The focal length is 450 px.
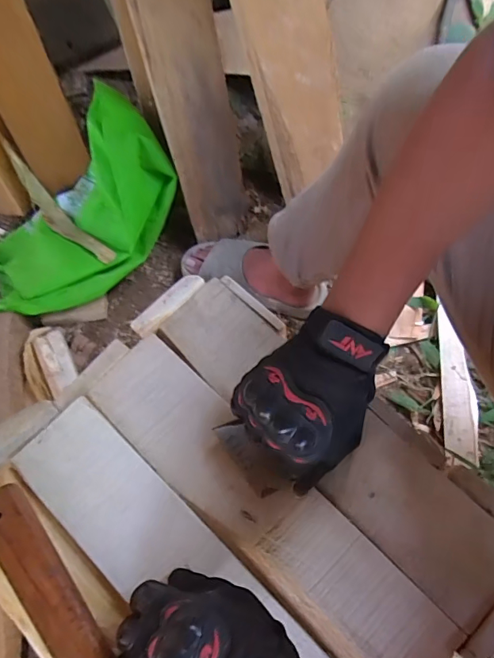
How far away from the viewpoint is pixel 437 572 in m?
0.35

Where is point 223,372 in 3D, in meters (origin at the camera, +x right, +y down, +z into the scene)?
(-0.020, 0.048, 0.456)

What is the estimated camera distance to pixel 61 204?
102.3 cm

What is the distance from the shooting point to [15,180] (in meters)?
1.01

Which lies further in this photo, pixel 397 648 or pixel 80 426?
pixel 80 426

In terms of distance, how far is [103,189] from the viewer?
92.8 cm

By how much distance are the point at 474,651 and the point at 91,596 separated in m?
0.33

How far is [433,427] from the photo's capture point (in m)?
0.74

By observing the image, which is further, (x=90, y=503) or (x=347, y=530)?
(x=90, y=503)

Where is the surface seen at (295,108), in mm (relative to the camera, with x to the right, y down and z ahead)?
(85, -342, 769)

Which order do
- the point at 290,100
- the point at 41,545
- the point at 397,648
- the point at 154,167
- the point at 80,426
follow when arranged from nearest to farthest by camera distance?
the point at 397,648
the point at 41,545
the point at 80,426
the point at 290,100
the point at 154,167

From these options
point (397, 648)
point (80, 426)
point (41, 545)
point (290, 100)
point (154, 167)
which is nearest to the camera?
point (397, 648)

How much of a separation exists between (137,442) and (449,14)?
3.491 feet

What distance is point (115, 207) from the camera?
93.5cm

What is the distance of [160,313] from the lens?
1.617ft

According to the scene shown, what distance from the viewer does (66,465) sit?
43.2 centimetres

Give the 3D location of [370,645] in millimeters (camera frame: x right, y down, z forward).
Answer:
(102, 263, 334)

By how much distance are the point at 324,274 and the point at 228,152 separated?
0.36m

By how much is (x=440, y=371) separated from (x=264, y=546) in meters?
0.53

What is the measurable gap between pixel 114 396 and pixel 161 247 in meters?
0.60

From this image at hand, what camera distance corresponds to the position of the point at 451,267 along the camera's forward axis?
0.43 metres

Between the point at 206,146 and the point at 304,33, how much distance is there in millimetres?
260

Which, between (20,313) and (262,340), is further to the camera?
(20,313)
